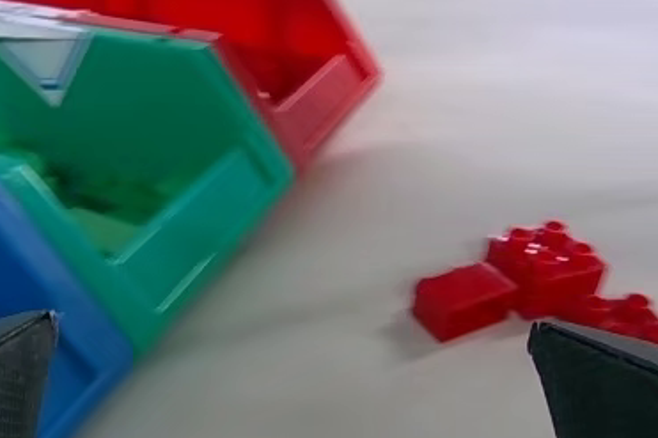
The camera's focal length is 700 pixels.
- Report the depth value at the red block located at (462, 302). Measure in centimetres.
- 24.5 cm
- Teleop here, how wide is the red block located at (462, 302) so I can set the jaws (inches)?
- 0.9 in
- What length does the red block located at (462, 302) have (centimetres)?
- 3.5 cm
